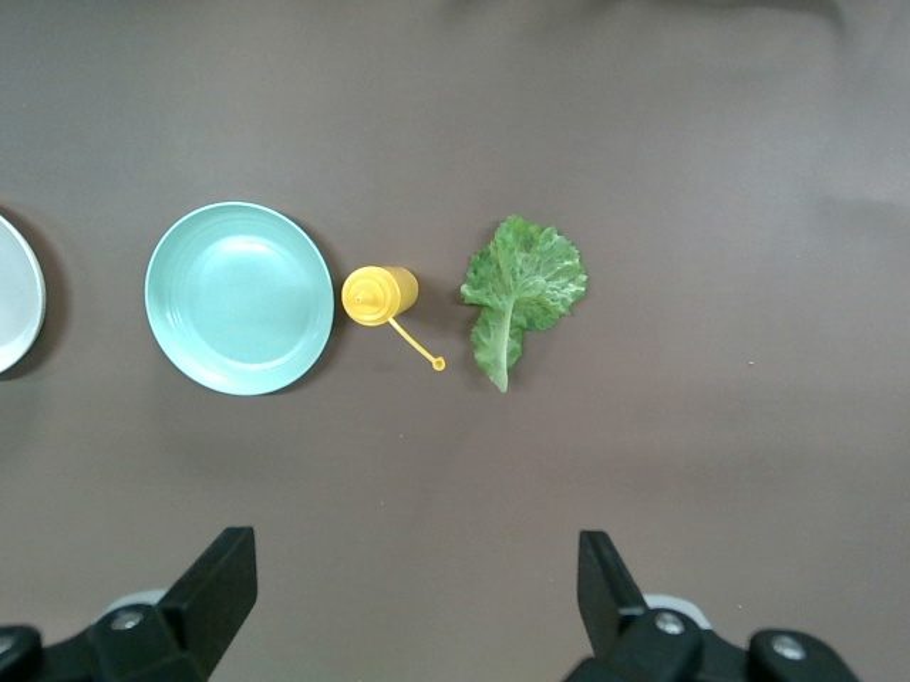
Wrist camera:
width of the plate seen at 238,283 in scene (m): 0.196
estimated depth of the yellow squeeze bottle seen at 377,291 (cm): 43.1
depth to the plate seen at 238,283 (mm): 581
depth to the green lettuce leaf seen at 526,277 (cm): 55.2
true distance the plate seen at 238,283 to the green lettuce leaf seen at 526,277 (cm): 30.3
